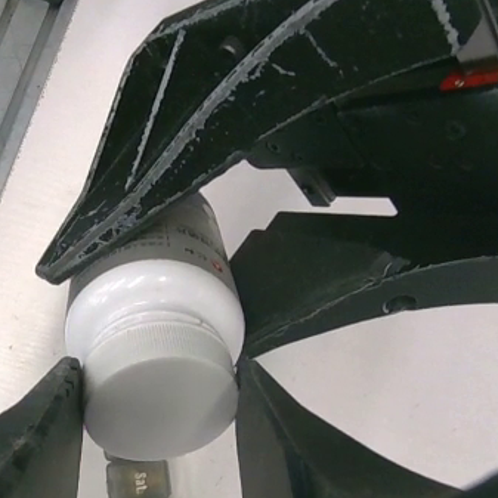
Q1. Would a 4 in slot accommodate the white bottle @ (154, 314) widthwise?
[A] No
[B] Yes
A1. B

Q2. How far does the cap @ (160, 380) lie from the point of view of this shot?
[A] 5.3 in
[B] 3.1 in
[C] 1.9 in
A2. A

